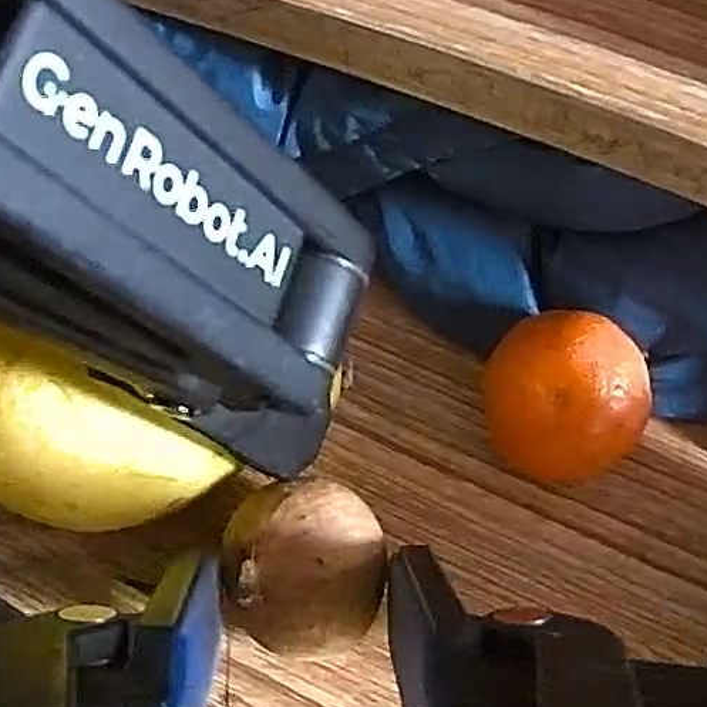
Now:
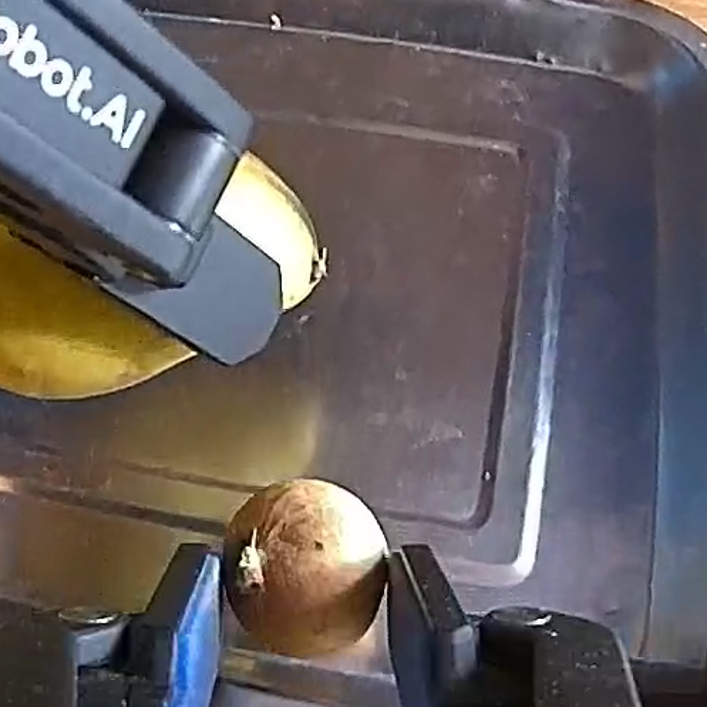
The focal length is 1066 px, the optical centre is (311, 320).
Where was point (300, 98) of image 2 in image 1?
out of view
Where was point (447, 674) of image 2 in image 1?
on the gripper
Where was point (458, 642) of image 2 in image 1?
on the gripper
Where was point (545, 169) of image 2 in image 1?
out of view
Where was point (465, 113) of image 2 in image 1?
out of view
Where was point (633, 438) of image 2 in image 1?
out of view
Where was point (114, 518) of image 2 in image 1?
out of view
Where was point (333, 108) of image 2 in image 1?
out of view
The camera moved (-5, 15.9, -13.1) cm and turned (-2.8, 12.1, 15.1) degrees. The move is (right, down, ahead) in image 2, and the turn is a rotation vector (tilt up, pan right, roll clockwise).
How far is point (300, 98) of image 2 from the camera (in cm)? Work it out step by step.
In image 1: out of view, so can't triangulate
Depth ~ 26.2 cm
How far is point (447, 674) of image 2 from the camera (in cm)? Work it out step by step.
In image 1: it moves with the camera, so can't triangulate
Depth ~ 9.7 cm
